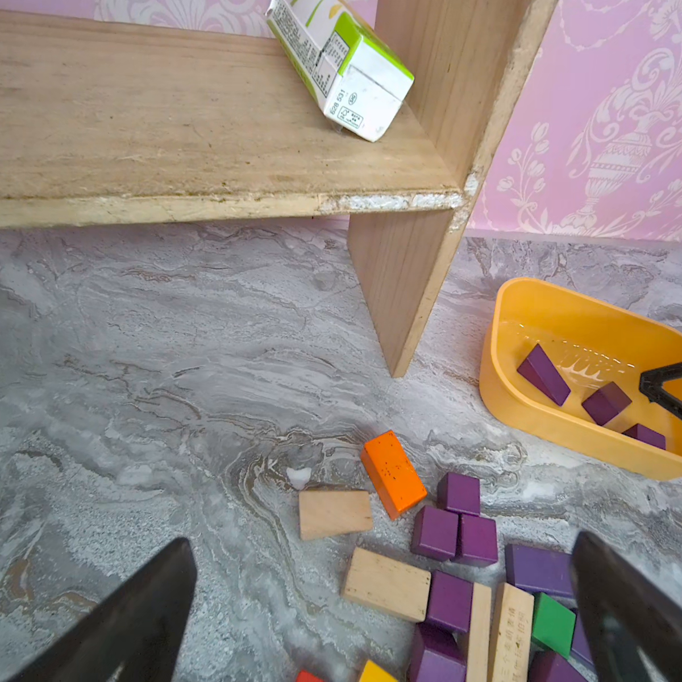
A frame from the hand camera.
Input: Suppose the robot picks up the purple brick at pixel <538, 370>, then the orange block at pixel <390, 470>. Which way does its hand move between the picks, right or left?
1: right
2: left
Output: 2
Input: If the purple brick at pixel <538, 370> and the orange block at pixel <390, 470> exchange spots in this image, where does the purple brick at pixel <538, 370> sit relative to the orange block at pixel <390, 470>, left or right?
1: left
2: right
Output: 1
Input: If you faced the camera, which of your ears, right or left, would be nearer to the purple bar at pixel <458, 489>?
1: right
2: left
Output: 2
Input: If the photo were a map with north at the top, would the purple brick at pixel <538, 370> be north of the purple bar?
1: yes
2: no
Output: 1
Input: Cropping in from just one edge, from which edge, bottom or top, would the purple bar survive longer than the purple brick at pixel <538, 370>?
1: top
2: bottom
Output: 1
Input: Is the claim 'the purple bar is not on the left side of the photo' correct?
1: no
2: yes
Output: 2
